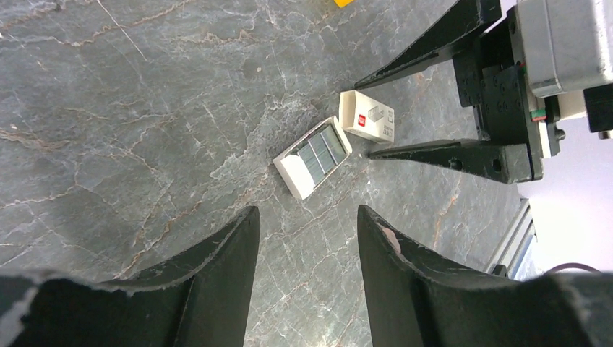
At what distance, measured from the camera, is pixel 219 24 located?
0.18m

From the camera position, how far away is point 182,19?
0.17 meters

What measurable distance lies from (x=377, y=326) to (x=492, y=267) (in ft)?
1.35

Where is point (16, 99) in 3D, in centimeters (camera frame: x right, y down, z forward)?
(-11.6, -3.0, 12.2)

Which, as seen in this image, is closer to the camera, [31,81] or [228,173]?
[31,81]

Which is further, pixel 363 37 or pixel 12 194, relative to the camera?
pixel 363 37

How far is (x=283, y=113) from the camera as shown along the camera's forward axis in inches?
8.31

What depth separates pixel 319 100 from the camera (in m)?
0.23

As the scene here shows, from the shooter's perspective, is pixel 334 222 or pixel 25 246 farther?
pixel 334 222

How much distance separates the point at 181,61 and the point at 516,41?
17.9 centimetres

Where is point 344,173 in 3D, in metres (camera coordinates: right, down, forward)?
(0.026, -0.001, 0.246)

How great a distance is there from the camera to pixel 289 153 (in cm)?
19.4

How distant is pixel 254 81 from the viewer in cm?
19.7

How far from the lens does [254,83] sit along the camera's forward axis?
0.20 meters

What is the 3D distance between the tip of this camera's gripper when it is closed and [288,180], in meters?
0.05

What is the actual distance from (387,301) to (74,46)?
163 mm

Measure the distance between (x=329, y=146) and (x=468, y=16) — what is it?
0.362 feet

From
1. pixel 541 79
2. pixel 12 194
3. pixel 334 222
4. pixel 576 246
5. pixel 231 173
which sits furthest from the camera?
pixel 576 246

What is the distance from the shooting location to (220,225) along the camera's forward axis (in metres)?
0.17

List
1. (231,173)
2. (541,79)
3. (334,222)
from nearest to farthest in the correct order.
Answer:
(541,79) → (231,173) → (334,222)

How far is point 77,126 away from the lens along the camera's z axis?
13.4 cm

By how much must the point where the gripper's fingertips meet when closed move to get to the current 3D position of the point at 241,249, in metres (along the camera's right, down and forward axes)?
(-0.022, 0.008, -0.041)

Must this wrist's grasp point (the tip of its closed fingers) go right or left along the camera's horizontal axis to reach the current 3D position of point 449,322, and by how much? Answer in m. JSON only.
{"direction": "right", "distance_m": 0.026}

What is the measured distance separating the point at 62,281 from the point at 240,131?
157mm

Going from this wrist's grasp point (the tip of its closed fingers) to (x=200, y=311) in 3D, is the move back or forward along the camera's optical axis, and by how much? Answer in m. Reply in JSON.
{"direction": "back", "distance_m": 0.080}

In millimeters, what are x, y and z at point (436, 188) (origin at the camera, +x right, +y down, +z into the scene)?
(139, 15, 347)

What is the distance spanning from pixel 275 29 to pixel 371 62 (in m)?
0.11
